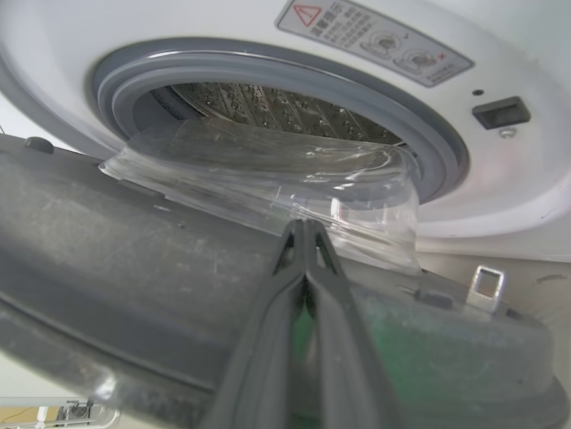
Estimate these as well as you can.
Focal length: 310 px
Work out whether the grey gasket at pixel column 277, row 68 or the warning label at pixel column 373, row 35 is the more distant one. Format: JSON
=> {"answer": "grey gasket"}
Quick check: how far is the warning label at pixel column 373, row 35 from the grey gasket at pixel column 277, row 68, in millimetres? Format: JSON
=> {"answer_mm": 55}
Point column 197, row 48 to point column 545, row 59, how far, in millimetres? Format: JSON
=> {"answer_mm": 158}
